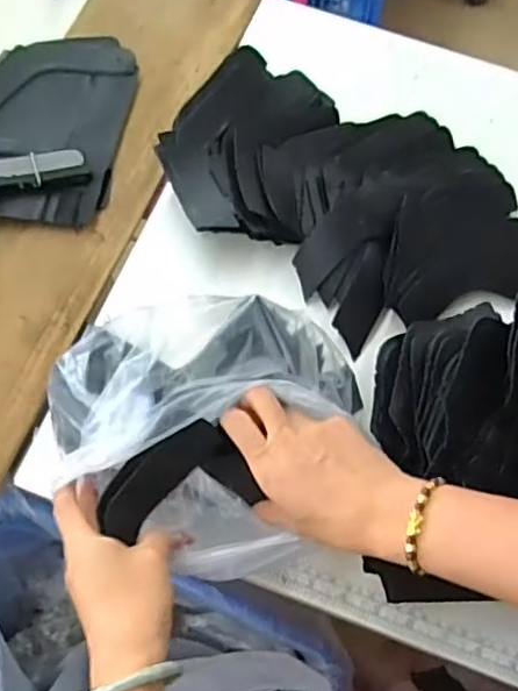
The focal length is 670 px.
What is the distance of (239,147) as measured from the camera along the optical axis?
1.944 ft

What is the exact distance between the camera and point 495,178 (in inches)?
24.61

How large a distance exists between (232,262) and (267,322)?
17.8cm

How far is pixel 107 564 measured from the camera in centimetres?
38.1

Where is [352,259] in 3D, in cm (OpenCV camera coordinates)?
(7.9, -7.1, 57.0)

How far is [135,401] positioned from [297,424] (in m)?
0.11

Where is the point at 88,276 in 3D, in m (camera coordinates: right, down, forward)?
(-0.147, -0.059, 0.585)

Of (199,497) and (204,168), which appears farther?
(204,168)

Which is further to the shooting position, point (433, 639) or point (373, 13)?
point (373, 13)

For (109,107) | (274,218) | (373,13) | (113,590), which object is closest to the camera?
(113,590)

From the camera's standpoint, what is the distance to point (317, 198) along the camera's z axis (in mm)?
603

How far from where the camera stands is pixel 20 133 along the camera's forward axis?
0.64m

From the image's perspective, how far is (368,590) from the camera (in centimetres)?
48.3

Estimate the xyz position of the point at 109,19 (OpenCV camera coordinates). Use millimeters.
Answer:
(-152, -330, 709)

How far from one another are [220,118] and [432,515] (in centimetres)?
40.3

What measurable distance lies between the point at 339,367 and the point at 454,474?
0.11m

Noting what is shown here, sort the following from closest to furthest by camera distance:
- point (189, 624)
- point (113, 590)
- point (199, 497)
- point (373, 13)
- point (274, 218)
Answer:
point (113, 590) → point (199, 497) → point (274, 218) → point (189, 624) → point (373, 13)

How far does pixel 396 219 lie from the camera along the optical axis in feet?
1.87

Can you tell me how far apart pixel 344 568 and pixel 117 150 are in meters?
0.42

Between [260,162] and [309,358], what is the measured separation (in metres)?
0.22

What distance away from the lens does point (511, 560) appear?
0.31 metres

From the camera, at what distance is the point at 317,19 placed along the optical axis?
2.392ft

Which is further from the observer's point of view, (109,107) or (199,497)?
(109,107)
